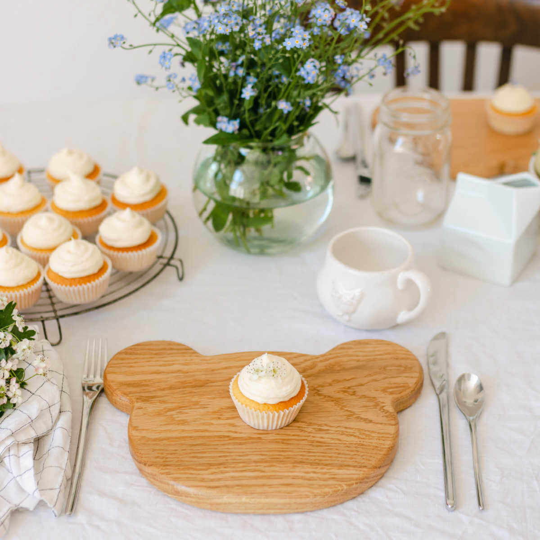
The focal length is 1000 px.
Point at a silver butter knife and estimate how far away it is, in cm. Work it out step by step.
Pixel: (442, 395)
Edge pixels: (437, 334), (452, 508)
Size in the image = sqrt((452 - 437)^2 + (508 - 334)^2) = 175 px
True size ≈ 16.5 cm
Distance = focal length * true size / size in the image = 1000 * 16.5 / 175 = 94.3 cm
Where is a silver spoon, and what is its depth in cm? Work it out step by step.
Pixel: (470, 412)
Edge pixels: (466, 373), (481, 509)
Size in the image = sqrt((481 - 466)^2 + (509 - 373)^2) = 137 px
True size ≈ 12.7 cm
Distance = focal length * true size / size in the image = 1000 * 12.7 / 137 = 92.7 cm
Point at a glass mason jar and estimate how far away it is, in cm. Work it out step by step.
Pixel: (412, 155)
Edge pixels: (407, 224), (416, 91)
Size in the image = sqrt((416 - 407)^2 + (224 - 91)^2) = 133 px
True size ≈ 15.6 cm
Distance = focal length * true size / size in the image = 1000 * 15.6 / 133 = 117.3 cm
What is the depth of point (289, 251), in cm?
113.5
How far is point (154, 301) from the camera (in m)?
1.06
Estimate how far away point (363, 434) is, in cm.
87.7
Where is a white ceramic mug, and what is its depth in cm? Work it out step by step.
Pixel: (371, 280)
Edge pixels: (326, 254), (423, 308)
Size in the image = sqrt((423 - 326)^2 + (308 - 254)^2) = 111 px
True size ≈ 11.0 cm
Distance = focal length * true size / size in the image = 1000 * 11.0 / 111 = 99.1 cm
